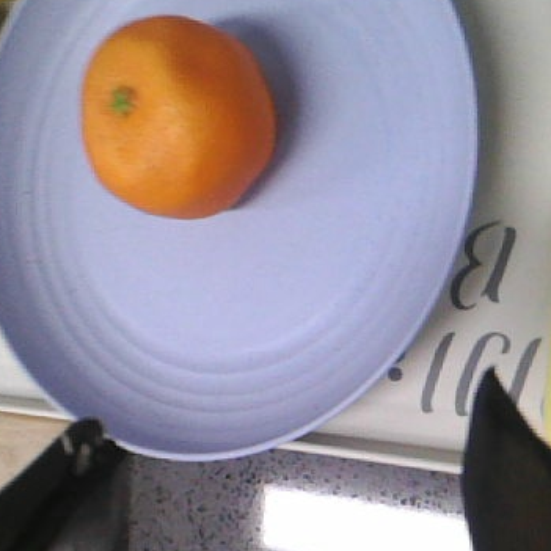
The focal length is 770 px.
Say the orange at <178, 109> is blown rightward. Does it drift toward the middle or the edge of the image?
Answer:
the middle
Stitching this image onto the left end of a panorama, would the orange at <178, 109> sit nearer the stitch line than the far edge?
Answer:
no
